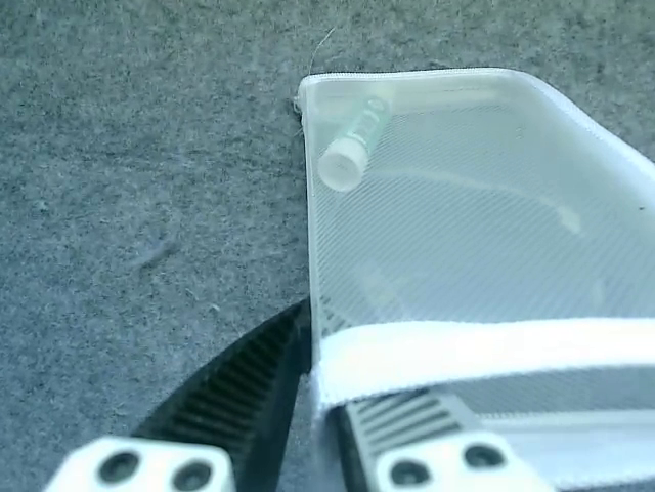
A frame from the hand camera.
- Taking depth into account, what's the distance between pixel [285, 344] and pixel [20, 130] (inches)? Number only.
= 10.0
- For my depth test, please say which of pixel [285, 344] and pixel [203, 297] is the farther object.
= pixel [203, 297]
- What's the z-distance of pixel [642, 27] from the camera (inches)? Number only.
= 10.1
- Compare pixel [322, 196] with pixel [267, 346]: which one is closer to the camera?
= pixel [267, 346]
